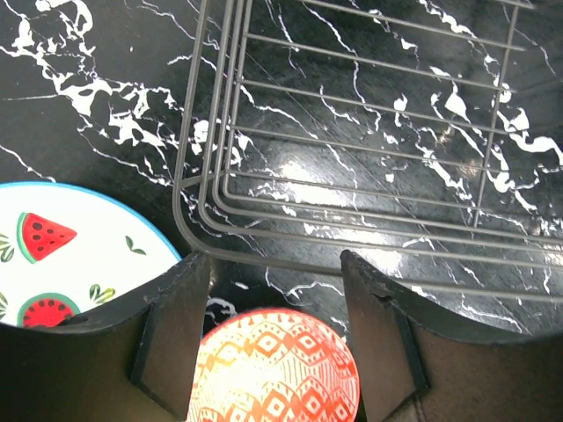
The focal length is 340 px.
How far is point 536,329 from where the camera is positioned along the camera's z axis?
0.31 meters

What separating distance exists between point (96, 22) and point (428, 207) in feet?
0.92

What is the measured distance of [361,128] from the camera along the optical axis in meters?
0.26

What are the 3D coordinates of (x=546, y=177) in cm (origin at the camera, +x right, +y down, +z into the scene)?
(22.8, -3.2, 29.3)

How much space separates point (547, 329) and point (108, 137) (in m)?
0.40

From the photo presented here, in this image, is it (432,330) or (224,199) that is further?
(224,199)

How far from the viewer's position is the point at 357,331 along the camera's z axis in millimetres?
116

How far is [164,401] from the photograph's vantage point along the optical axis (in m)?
0.08

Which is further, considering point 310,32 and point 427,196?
point 427,196

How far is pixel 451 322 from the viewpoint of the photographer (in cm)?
7.3

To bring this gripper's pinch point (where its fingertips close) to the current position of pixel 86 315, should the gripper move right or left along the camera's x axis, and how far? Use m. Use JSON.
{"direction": "left", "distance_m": 0.042}

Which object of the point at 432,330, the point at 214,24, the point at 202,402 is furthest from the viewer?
the point at 202,402

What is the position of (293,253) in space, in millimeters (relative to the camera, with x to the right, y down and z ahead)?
(8, 31, 266)

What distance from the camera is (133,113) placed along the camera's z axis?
0.24 meters

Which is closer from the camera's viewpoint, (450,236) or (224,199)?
(224,199)

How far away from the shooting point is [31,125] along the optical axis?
9.05 inches

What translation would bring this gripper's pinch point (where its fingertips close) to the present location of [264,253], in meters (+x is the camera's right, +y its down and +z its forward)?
(-0.012, 0.011, 0.114)

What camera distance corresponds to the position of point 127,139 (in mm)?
240

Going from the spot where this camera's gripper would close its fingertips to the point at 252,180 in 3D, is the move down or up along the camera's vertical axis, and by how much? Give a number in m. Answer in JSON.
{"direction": "up", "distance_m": 0.044}

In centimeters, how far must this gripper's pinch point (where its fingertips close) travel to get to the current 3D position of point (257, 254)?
11.5

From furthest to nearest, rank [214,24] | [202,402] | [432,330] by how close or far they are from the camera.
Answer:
[202,402]
[214,24]
[432,330]

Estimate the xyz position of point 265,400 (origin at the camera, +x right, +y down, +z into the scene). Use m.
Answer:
(-0.014, 0.149, 0.272)

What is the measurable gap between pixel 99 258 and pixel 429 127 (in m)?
0.27

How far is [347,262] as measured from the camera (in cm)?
13.3

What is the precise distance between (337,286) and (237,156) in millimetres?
128

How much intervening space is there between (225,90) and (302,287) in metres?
0.16

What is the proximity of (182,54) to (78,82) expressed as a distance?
7.3 centimetres
